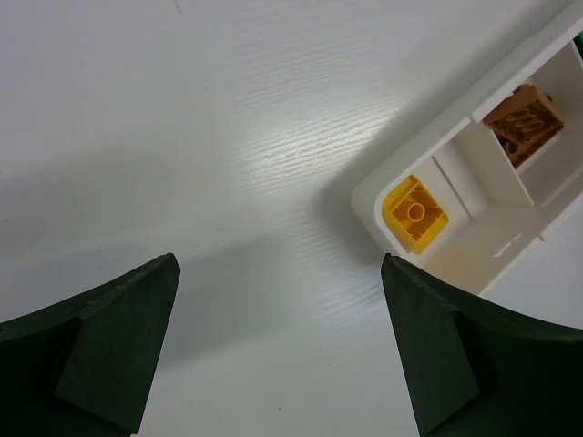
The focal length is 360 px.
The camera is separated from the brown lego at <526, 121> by 27 cm.
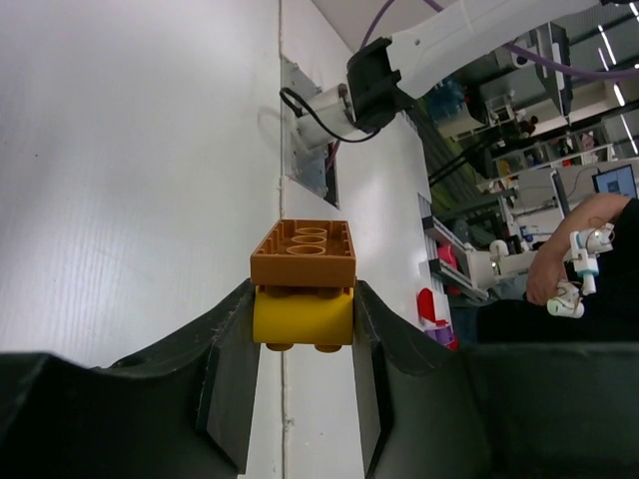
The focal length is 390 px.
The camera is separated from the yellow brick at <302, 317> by 12 cm.
